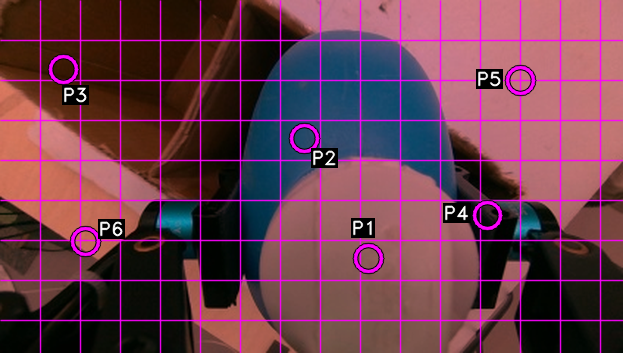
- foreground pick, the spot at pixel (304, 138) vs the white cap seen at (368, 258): The white cap seen at (368, 258).
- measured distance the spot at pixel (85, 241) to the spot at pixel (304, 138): 395 millimetres.
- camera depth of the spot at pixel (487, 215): 79 millimetres.
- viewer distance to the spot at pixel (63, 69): 195 millimetres.
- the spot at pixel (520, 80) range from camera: 286 millimetres.
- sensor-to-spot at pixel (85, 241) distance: 363 millimetres.
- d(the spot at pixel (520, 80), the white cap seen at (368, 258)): 310 millimetres.
